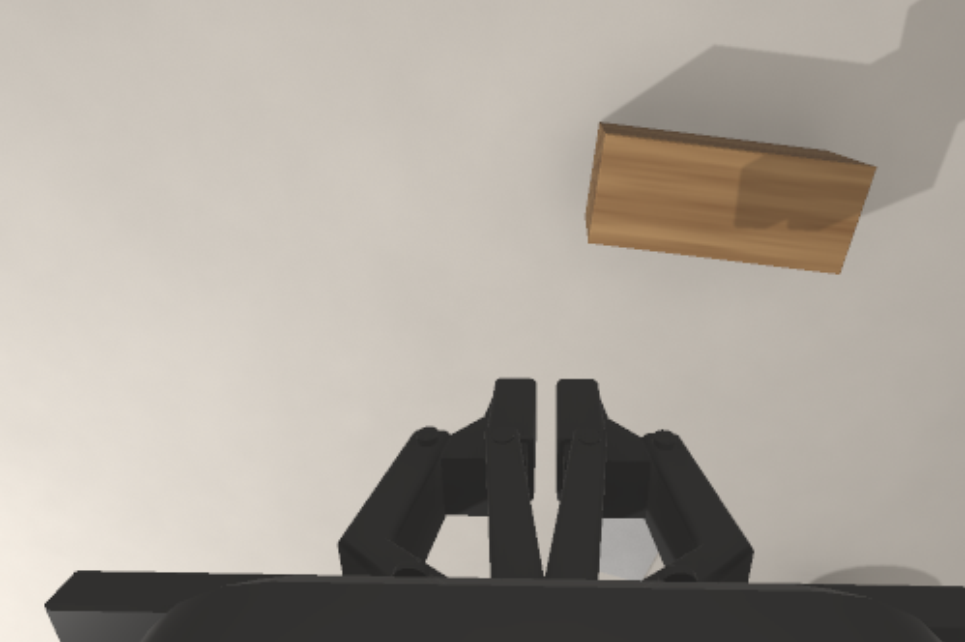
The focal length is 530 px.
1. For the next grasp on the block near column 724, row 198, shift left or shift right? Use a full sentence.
Horizontally, the block near column 724, row 198 is offset from the gripper to the right.
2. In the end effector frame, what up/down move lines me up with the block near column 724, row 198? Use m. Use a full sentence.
The vertical component of the block near column 724, row 198's offset from the gripper axis, in the wrist image, is 0.041 m up.
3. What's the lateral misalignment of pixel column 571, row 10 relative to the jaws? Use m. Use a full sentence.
Measured sideways from the fingers, the position of pixel column 571, row 10 is 0.008 m right.
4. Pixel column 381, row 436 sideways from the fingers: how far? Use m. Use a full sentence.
The arm's lateral step to align the jaws with pixel column 381, row 436 is 0.078 m left.
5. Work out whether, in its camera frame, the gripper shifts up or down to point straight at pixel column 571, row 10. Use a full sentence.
For the fingers to point right at pixel column 571, row 10, the wrist-cam view says move up.
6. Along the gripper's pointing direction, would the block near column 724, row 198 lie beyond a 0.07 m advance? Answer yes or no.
No.
